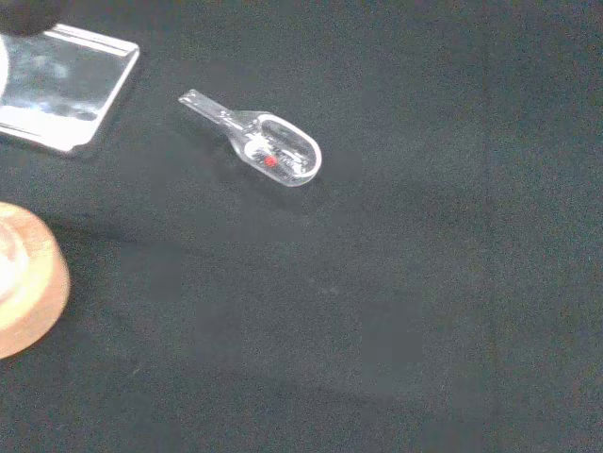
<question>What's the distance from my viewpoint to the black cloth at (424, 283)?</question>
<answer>About 35 cm.</answer>
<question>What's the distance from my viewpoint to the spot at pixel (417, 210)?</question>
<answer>About 38 cm.</answer>
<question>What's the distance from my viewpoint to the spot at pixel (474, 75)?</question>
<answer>About 45 cm.</answer>
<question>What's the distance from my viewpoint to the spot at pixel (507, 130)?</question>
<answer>About 43 cm.</answer>
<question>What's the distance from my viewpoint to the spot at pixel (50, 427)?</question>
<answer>About 28 cm.</answer>
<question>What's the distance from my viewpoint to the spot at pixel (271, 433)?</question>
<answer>About 29 cm.</answer>
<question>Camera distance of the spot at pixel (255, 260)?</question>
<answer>Around 34 cm.</answer>
